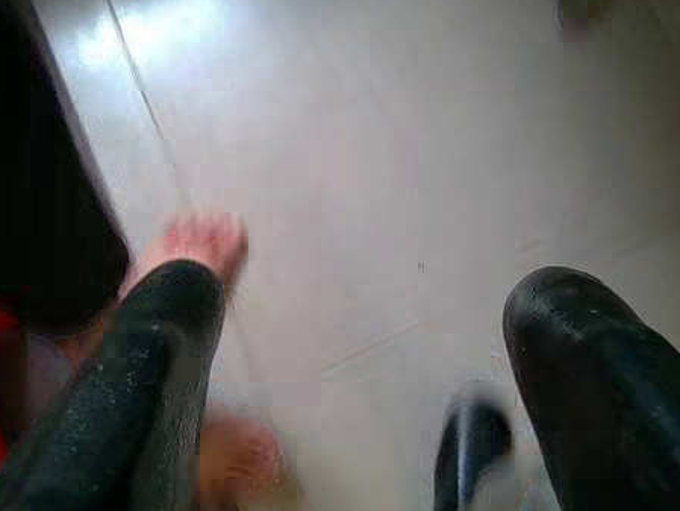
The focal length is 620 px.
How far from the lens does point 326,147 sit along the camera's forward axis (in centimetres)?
72.2

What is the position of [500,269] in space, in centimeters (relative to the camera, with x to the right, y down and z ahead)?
(17.4, 1.5, 68.0)

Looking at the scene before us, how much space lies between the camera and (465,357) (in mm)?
662

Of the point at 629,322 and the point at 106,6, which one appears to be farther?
the point at 106,6

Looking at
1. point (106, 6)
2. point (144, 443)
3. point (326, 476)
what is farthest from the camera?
point (106, 6)

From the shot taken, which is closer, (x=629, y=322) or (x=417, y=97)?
(x=629, y=322)

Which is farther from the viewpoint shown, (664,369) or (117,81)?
(117,81)

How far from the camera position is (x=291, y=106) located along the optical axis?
28.99 inches

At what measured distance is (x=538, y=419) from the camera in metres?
0.094

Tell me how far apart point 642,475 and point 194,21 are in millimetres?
801

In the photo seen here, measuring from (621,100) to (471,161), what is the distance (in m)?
0.222

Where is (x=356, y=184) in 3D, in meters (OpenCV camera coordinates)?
(0.017, -0.081, 0.709)

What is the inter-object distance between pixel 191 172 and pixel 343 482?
0.391 m

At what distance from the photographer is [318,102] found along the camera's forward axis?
0.736 m

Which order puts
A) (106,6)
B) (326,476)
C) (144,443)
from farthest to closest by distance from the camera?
(106,6) > (326,476) > (144,443)

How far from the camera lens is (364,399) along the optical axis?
2.169ft

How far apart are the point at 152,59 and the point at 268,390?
16.90 inches

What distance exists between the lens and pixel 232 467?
0.650m

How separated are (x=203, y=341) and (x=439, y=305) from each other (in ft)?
1.975

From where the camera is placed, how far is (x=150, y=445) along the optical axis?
0.200ft

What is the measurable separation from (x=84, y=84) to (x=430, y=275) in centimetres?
48.7

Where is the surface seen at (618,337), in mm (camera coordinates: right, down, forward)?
(34, 10, 76)

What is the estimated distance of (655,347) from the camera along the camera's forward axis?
0.073 m
